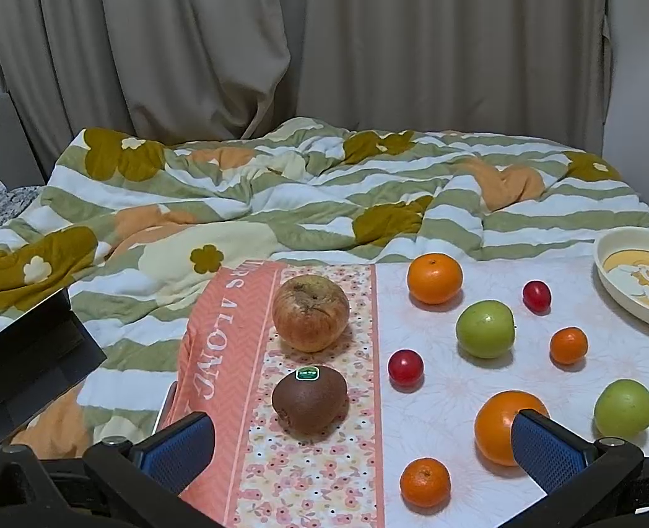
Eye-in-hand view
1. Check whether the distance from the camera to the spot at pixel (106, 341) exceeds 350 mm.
Yes
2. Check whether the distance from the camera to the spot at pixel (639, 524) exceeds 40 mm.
Yes
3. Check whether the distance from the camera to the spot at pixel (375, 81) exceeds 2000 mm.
No
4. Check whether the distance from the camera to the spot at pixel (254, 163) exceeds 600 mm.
Yes
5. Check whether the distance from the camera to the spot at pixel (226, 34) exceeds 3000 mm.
No
